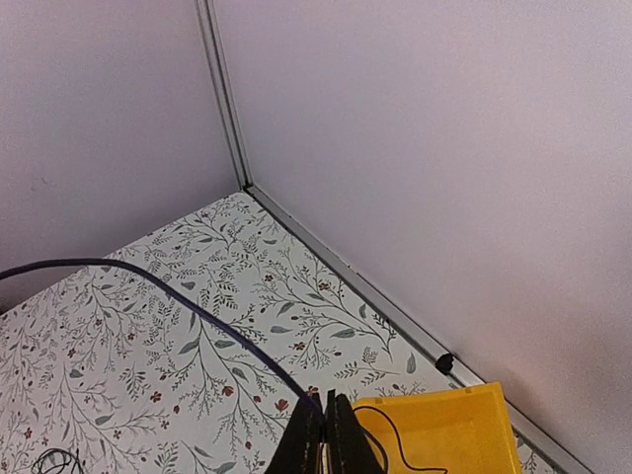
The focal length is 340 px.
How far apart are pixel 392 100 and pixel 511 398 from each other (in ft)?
1.219

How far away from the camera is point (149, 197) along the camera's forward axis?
706mm

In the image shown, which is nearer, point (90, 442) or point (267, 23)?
point (90, 442)

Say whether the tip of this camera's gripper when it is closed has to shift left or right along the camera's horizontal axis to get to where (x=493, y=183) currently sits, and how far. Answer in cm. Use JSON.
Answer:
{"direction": "right", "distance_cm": 14.6}

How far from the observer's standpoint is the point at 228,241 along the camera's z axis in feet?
2.057

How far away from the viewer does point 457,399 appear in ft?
0.908

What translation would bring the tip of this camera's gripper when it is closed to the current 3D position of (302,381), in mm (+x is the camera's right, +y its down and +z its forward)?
(-19, 129, 298)

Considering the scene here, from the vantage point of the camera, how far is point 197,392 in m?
0.388

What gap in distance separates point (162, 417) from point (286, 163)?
455 millimetres

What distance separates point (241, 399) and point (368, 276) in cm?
26.3

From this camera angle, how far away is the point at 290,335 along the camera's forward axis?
448 millimetres

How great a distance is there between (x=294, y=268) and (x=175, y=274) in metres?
0.221

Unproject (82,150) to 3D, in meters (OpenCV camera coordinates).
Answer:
(-0.487, -0.175, 0.567)

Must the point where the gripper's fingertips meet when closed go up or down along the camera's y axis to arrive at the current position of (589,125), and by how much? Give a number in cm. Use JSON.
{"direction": "up", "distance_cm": 12.3}

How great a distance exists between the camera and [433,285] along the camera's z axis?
15.33 inches

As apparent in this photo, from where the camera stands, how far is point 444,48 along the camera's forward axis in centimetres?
23.1

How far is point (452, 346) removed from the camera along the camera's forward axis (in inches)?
15.84

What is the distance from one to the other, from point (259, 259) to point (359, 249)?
18.0cm

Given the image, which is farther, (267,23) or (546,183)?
(267,23)

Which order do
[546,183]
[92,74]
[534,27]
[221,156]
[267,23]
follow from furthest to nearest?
1. [221,156]
2. [92,74]
3. [267,23]
4. [546,183]
5. [534,27]

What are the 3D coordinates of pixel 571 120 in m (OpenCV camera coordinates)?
(0.170, -0.076, 0.172)

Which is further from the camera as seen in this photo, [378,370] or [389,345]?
[389,345]

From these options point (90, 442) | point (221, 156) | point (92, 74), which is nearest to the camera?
point (90, 442)

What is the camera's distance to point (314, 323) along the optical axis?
0.461 m

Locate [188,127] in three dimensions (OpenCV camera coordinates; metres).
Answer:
(-0.286, -0.237, 0.685)

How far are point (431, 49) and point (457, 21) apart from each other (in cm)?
3.9

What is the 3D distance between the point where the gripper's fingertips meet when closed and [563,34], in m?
0.243
